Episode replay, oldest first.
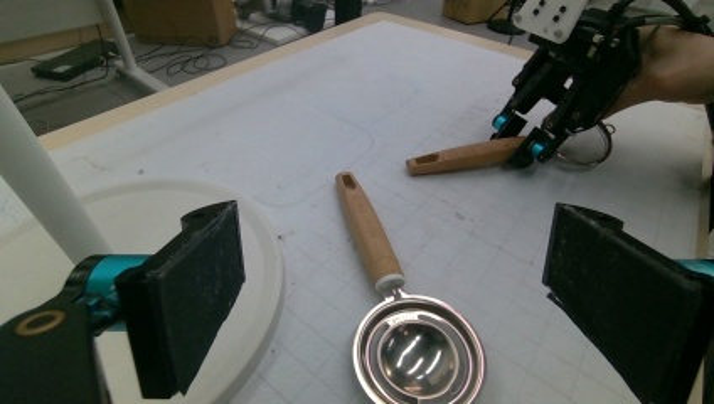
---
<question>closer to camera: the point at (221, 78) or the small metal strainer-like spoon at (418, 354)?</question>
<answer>It's the small metal strainer-like spoon at (418, 354).</answer>
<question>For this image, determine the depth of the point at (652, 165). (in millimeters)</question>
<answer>Maybe 371 mm.</answer>
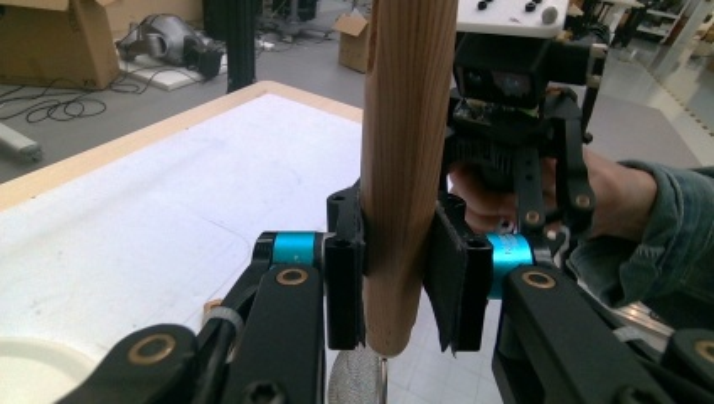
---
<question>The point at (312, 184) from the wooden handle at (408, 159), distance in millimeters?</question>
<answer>It's about 385 mm.</answer>
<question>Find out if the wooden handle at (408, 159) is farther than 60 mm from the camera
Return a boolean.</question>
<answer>true</answer>
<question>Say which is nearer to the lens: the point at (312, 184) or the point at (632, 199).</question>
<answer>The point at (632, 199) is in front.</answer>
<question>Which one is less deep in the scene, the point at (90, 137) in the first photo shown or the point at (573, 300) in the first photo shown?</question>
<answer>It's the point at (573, 300) in the first photo shown.</answer>
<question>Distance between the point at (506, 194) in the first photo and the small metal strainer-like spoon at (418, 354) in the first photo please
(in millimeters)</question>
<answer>Looks like 180 mm.</answer>
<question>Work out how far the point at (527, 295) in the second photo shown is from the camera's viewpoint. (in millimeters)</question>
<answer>67 mm.</answer>
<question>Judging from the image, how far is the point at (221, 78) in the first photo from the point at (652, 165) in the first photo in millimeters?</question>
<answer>roughly 508 mm</answer>
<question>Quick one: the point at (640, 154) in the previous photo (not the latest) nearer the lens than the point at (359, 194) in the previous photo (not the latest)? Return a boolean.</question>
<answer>false</answer>
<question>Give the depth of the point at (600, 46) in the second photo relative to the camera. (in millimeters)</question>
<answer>153 mm, roughly.</answer>
